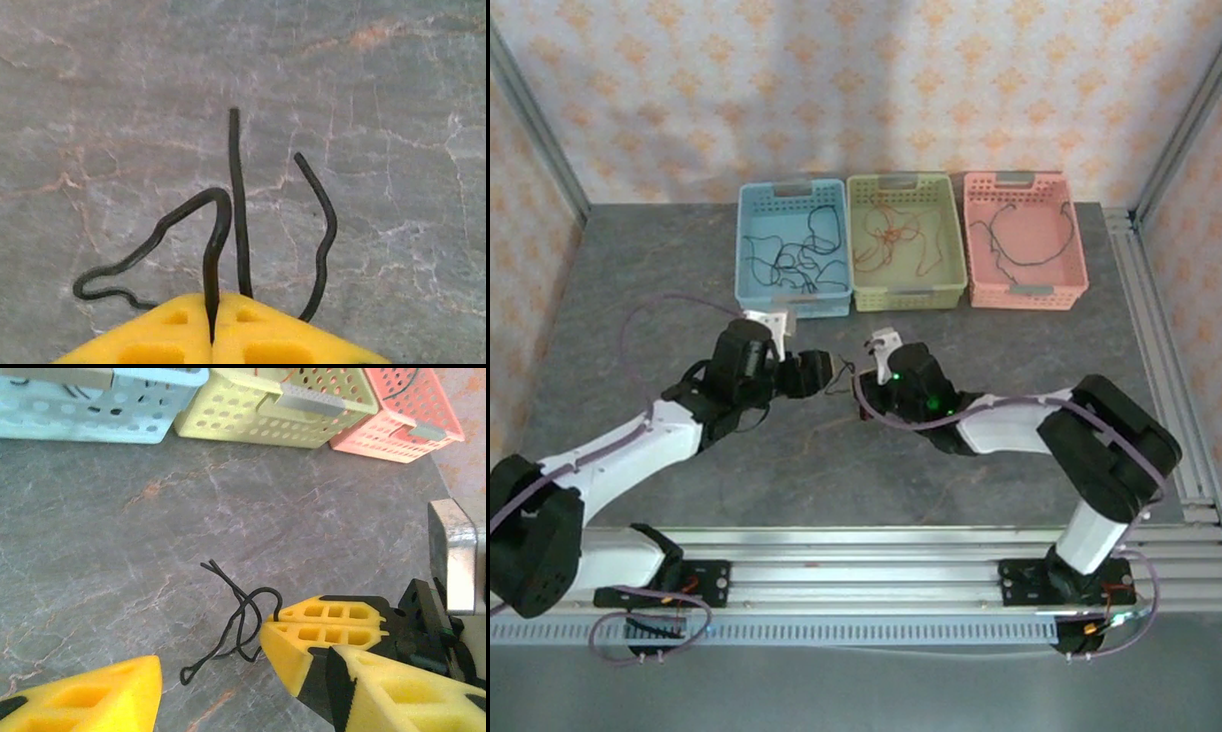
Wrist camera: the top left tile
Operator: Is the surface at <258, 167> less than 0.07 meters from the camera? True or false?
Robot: false
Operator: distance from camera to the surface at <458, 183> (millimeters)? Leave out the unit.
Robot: 155
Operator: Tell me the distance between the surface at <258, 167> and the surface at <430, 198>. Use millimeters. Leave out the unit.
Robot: 62
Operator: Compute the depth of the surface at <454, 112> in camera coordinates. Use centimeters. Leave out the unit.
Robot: 16.5
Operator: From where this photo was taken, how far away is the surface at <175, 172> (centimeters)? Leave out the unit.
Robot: 19.0
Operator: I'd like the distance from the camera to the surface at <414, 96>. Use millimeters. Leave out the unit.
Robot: 172
